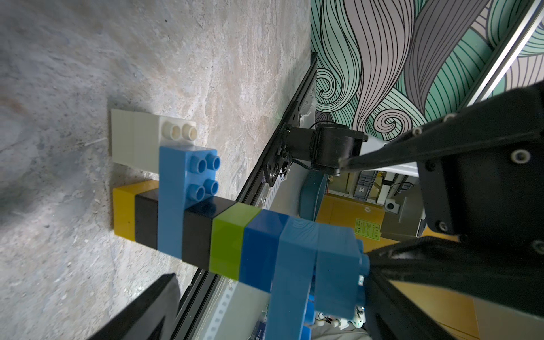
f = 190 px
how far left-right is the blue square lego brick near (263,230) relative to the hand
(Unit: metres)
0.003 m left
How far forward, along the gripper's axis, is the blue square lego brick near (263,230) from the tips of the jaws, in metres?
0.012 m
